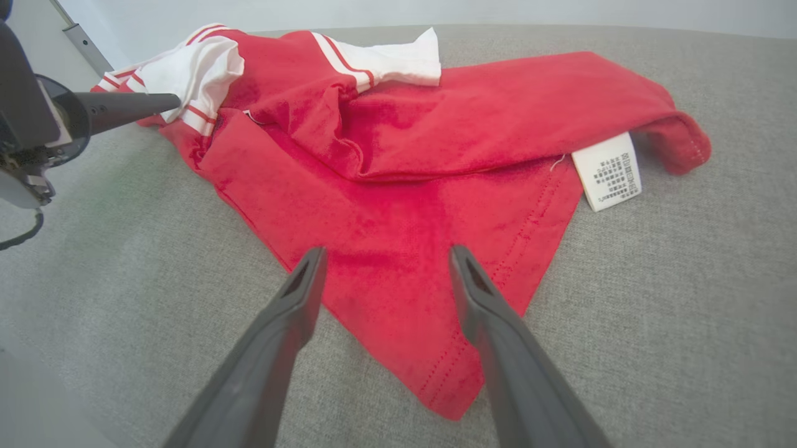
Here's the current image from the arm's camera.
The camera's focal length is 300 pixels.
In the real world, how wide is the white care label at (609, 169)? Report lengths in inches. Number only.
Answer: 1.1
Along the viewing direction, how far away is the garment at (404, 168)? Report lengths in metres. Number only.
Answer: 0.161
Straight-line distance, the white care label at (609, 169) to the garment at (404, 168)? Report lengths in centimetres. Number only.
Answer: 10.1
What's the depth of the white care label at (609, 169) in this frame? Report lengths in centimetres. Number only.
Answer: 14.5
